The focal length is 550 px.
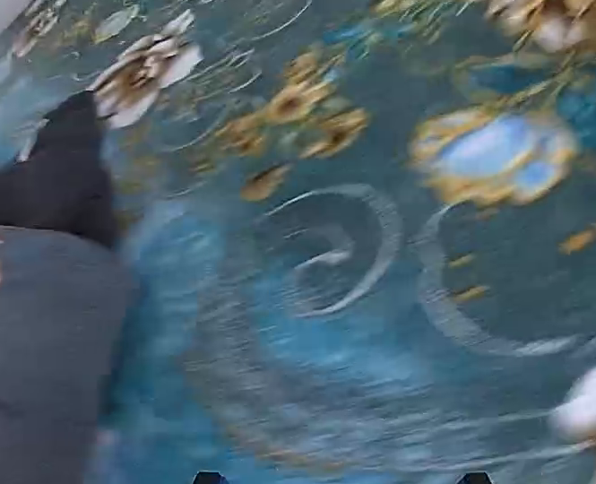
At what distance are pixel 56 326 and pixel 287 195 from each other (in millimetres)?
163

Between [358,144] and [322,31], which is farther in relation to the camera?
[322,31]

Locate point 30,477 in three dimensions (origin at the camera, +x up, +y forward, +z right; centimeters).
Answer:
(-13.8, 29.0, -17.0)

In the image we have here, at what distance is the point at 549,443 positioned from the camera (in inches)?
7.47

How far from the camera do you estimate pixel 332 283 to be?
0.284 meters

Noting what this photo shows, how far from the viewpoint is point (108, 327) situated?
0.328m

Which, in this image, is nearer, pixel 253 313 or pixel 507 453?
pixel 507 453

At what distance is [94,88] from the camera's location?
57.6 cm

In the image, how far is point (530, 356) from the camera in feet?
0.699

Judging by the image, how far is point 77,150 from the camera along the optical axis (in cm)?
42.2

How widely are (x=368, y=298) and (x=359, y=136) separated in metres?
0.111

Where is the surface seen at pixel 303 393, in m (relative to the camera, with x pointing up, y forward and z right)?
(-0.073, 0.259, 0.002)

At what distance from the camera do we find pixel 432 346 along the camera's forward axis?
0.782ft

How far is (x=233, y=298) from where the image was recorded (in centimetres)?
31.4

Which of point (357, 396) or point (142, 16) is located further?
point (142, 16)

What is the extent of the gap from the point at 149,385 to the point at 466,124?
23.9 cm

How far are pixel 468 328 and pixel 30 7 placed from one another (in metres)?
1.231

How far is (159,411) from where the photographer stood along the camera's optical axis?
29.9 cm

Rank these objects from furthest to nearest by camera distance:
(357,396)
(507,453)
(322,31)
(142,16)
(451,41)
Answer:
(142,16) > (322,31) > (451,41) > (357,396) > (507,453)

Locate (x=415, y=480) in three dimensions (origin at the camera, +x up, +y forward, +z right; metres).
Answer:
(-0.099, 0.209, 0.049)

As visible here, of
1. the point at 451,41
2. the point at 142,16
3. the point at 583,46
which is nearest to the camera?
the point at 583,46

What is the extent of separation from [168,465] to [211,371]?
5.8cm

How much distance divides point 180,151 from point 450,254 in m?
0.243
